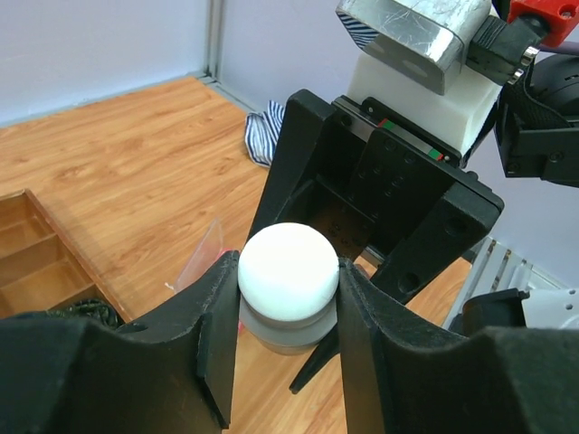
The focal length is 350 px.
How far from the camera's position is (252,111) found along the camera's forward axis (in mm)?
728

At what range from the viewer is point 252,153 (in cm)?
63.9

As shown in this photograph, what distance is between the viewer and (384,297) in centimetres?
9.8

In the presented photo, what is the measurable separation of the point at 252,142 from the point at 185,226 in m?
0.221

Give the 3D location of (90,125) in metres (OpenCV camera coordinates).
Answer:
(-0.357, -0.166, 0.610)

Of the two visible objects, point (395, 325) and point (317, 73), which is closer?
point (395, 325)

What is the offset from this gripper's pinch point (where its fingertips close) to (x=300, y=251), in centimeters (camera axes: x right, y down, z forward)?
(0.3, -0.7, -1.7)

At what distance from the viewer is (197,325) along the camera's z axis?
0.077m

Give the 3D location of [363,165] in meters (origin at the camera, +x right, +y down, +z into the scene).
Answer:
(0.032, -0.025, 0.165)

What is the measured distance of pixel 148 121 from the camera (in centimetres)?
65.4

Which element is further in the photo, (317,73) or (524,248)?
(317,73)

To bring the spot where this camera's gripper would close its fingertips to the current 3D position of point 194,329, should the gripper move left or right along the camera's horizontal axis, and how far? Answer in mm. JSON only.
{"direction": "left", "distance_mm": 20}

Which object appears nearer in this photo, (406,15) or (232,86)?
(406,15)

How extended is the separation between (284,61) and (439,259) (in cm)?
70.2

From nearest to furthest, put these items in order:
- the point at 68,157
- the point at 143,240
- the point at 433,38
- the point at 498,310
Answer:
the point at 433,38, the point at 498,310, the point at 143,240, the point at 68,157

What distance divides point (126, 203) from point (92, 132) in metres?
0.183

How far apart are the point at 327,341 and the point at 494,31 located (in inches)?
5.33

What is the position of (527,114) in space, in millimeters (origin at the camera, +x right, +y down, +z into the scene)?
(123, -56, 185)

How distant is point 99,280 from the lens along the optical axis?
374 mm

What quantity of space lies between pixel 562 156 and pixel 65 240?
0.458m

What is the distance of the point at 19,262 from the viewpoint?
0.386 metres

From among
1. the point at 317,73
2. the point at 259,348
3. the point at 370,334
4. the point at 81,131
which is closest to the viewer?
the point at 370,334

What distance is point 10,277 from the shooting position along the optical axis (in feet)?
1.274

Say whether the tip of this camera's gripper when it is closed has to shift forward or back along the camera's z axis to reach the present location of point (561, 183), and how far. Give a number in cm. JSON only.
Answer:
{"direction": "forward", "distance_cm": 4.9}

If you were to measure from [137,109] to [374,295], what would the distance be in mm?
696

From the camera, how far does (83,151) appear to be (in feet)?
1.849

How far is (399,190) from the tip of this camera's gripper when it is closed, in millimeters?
59
